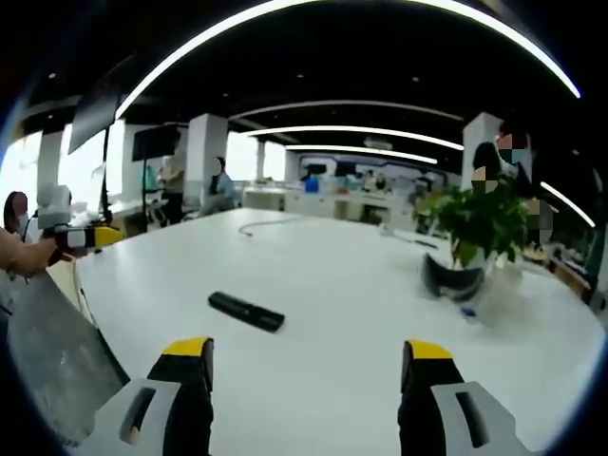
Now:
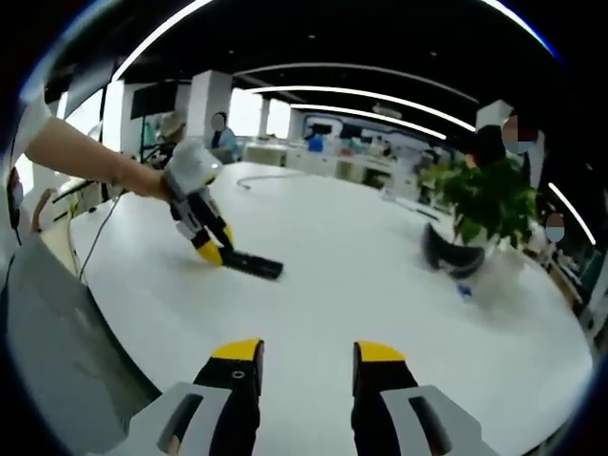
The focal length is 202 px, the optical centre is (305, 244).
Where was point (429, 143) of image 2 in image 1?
[422, 170]
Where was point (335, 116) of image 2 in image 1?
[329, 154]
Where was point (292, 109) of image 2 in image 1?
[286, 151]
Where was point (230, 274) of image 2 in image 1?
[234, 322]
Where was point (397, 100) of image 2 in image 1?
[387, 131]
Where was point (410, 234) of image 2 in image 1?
[410, 266]
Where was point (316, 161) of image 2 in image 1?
[314, 202]
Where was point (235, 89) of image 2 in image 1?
[230, 133]
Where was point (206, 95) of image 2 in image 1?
[203, 139]
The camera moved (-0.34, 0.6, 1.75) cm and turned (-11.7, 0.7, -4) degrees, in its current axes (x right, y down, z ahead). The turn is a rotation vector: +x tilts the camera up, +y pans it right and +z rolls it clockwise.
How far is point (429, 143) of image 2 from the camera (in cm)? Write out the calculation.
Same point in image 1: (422, 170)
Lens distortion: too large to triangulate
Estimated depth ≈ 426.0 cm
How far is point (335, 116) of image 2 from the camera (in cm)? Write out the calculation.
Same point in image 1: (329, 154)
Lens distortion: too large to triangulate
Estimated depth ≈ 488.1 cm
